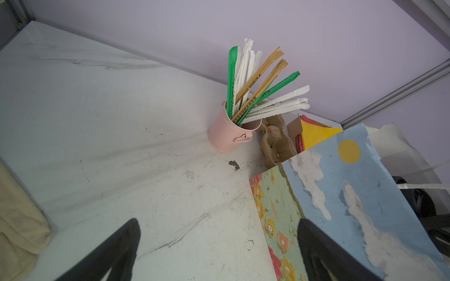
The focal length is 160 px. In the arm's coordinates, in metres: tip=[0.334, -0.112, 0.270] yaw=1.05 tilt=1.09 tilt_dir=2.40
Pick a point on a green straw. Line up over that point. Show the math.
Green straw: pixel (233, 51)
Where the gripper would land: (166, 243)
Gap right in the image ≈ 0.034 m
Gap up in the image ≈ 0.235 m
Image right, in the arm's axes = (cos(yaw), sin(yaw)) = (cos(1.05), sin(1.05)) = (0.498, 0.867)
Image up, in the arm's axes = (-sin(yaw), cos(yaw)) = (-0.867, 0.498)
Move = gap right * image right + gap up * image up = 0.034 * (0.498, 0.867) + 0.235 * (-0.867, 0.498) = (-0.187, 0.147) m
Goal = tip + move = (0.334, -0.112) + (-0.187, 0.147) = (0.147, 0.035) m
Length of the move = sqrt((-0.187)^2 + 0.147^2) = 0.238 m
Lined up before moving (within 0.02 m)? 0.238 >= 0.02, so no
